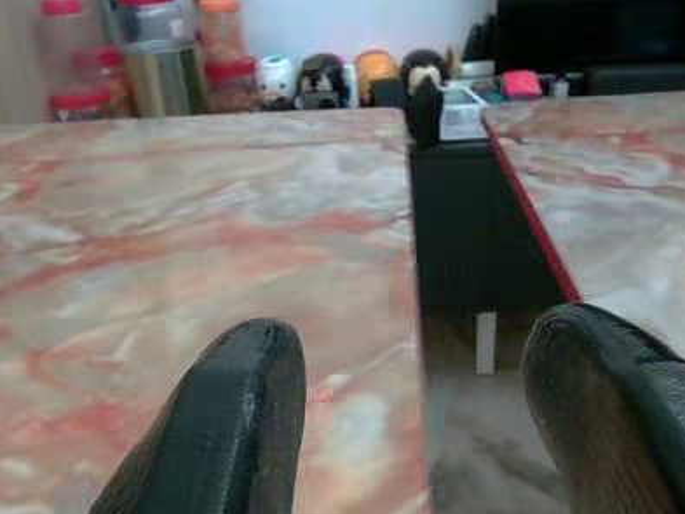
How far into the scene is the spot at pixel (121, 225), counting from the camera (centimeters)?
60.2
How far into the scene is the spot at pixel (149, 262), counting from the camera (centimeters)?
53.3
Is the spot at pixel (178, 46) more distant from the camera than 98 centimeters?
Yes.
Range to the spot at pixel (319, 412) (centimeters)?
35.4
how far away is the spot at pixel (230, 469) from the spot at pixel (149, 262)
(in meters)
0.489
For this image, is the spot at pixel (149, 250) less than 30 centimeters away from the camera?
No.
